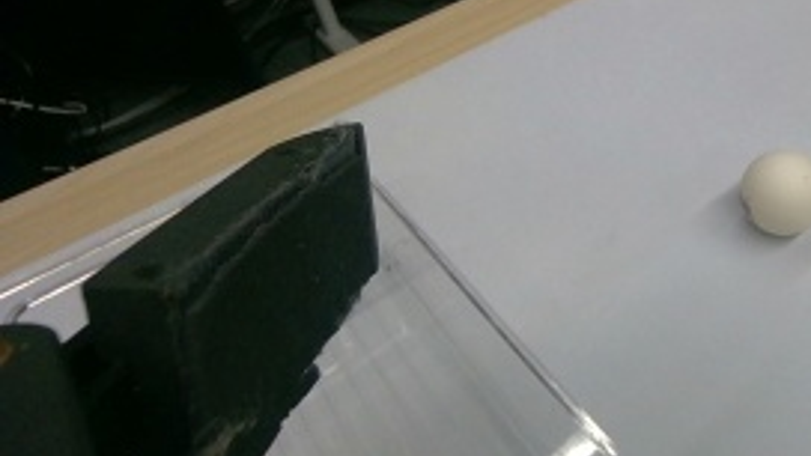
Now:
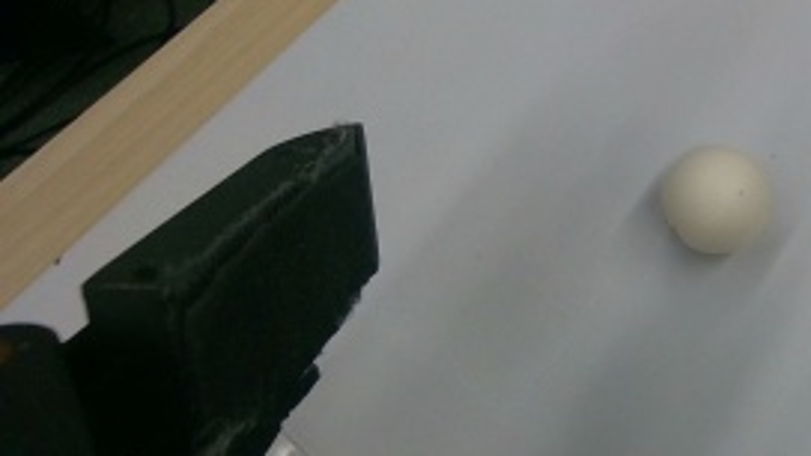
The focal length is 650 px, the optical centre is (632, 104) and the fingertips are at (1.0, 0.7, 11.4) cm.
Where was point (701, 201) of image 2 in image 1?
[772, 181]
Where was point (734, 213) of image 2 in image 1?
[799, 193]
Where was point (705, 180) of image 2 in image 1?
[777, 167]
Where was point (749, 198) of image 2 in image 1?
out of view
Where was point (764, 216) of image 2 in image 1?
out of view
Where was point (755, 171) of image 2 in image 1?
out of view
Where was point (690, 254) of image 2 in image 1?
[759, 234]
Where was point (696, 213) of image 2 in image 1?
[767, 188]
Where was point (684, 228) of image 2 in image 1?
[755, 200]
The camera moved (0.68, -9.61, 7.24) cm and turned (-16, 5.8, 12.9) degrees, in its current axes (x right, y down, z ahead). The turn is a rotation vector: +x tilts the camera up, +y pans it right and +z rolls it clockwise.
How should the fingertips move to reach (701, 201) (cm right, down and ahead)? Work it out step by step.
Same point in image 1: (772, 181)
Lens distortion: small
Without the rotation = (772, 181) rotated by (16, -5.8, -12.9) degrees = (699, -26)
Parallax in y = -26 - 201 = -227 px
Pixels from centre = -26 - 104 = -130 px
Depth = (focal length * move down - pixels from centre * move ahead) / parallax = (650 * (-9.61) - (-130) * 7.24) / (-227) = (-6246.5 - (-941.2)) / (-227) = -5305.3 / (-227) = 23.4 cm
Right of the camera = (x - centre x) * depth / focal length = (701 - 632) * 23.4 / 650 = 2.5 cm
Down from the camera = (y - centre y) * depth / focal length = (201 - 104) * 23.4 / 650 = 3.5 cm
Offset = (right, down, depth) - fingertips = (2.5, 3.5, 23.4) - (1.0, 0.7, 11.4) = (1.5, 2.8, 12.0) cm
Between the fingers? no
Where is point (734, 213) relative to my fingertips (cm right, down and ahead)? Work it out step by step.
Same point in image 1: (799, 193)
Lens distortion: small
Without the rotation = (799, 193) rotated by (16, -5.8, -12.9) degrees = (727, -20)
Parallax in y = -20 - 213 = -233 px
Pixels from centre = -20 - 104 = -124 px
Depth = (focal length * move down - pixels from centre * move ahead) / parallax = (650 * (-9.61) - (-124) * 7.24) / (-233) = (-6246.5 - (-897.76)) / (-233) = -5348.74 / (-233) = 23.0 cm
Right of the camera = (x - centre x) * depth / focal length = (734 - 632) * 23.0 / 650 = 3.6 cm
Down from the camera = (y - centre y) * depth / focal length = (213 - 104) * 23.0 / 650 = 3.9 cm
Offset = (right, down, depth) - fingertips = (3.6, 3.9, 23.0) - (1.0, 0.7, 11.4) = (2.6, 3.2, 11.6) cm
Between the fingers? no
